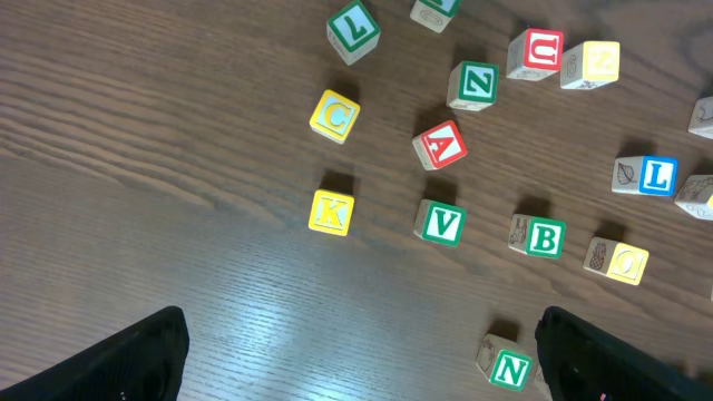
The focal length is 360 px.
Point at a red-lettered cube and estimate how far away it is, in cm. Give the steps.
Location: (439, 145)
Endpoints: (431, 129), (448, 164)
Apparent size = √((448 - 431)² + (164 - 129)²) = 39 px
Real size ≈ 3.0 cm
Depth = focal length · real size / apparent size = 360 · 3.0 / 39 = 27.7 cm
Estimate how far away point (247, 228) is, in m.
0.30
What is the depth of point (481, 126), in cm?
30.8
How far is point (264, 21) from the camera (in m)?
0.29
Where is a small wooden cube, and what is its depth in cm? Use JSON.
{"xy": [504, 360], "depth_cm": 28.9}
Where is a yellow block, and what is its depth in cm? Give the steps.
Location: (332, 205)
Endpoints: (327, 232), (335, 192)
Apparent size = √((335 - 327)² + (232 - 192)²) = 41 px
Real size ≈ 3.0 cm
Depth = focal length · real size / apparent size = 360 · 3.0 / 41 = 26.3 cm
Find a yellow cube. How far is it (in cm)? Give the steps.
Location: (335, 115)
Endpoints: (325, 135), (344, 97)
Apparent size = √((344 - 325)² + (135 - 97)²) = 42 px
Real size ≈ 3.1 cm
Depth = focal length · real size / apparent size = 360 · 3.1 / 42 = 26.6 cm
